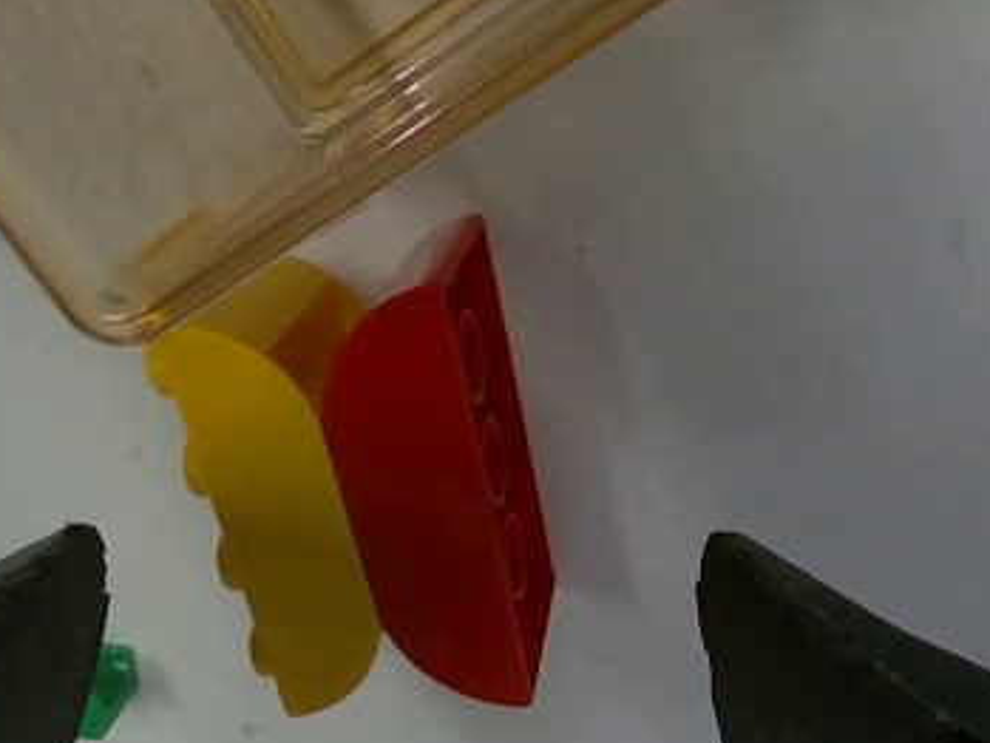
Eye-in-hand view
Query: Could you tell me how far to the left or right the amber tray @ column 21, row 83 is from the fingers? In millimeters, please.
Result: Best guess: 36 millimeters to the left.
